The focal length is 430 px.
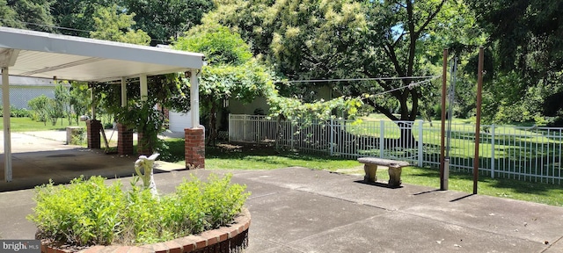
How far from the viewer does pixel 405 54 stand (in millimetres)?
18109

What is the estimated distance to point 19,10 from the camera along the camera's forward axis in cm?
4247

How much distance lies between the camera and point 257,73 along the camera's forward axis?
45.3ft

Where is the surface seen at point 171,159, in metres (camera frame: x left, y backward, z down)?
(3.18, -12.29, 0.95)

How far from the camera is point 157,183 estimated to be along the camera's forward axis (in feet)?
27.6

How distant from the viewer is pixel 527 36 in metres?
11.6

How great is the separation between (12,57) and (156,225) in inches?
229

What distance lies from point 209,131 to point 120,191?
40.2 ft

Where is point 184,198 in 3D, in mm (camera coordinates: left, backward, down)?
(992, -4359, 740)

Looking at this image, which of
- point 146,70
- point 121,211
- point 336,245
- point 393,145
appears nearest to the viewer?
point 121,211

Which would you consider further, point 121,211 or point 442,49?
point 442,49

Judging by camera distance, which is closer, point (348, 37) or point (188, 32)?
point (348, 37)

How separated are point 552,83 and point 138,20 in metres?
30.1

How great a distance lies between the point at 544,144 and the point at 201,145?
18066 mm

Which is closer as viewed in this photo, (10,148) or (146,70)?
(10,148)

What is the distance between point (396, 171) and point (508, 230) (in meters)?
2.98

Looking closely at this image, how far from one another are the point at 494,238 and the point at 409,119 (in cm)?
1300

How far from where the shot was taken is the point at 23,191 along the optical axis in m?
7.57

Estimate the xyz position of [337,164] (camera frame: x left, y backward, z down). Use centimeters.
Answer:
(-157, -1201, 108)

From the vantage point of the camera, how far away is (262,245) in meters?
4.77

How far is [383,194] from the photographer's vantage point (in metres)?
7.55

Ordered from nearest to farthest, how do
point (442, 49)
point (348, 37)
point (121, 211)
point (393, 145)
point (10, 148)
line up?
point (121, 211)
point (10, 148)
point (393, 145)
point (348, 37)
point (442, 49)

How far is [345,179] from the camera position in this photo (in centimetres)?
909
